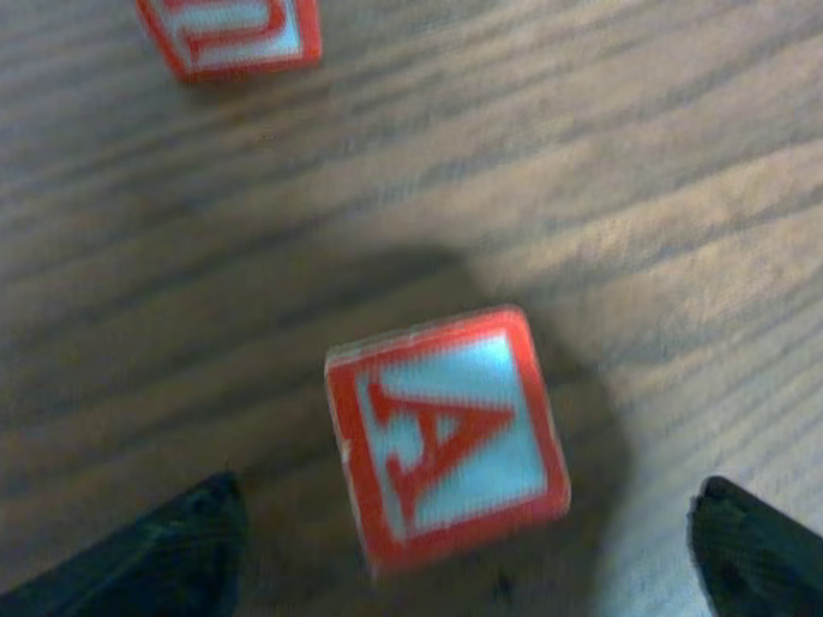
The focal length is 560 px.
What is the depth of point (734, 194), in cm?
13.0
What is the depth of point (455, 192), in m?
0.118
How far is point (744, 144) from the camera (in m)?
0.133
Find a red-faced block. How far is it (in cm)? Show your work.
Location: (222, 36)
Opposite edges: (155, 40), (319, 40)
Size in pixels = 319 - 155 = 164 px
Physical size ≈ 2.9 cm
Distance = focal length · physical size / size in pixels = 560 · 2.9 / 164 = 9.9 cm
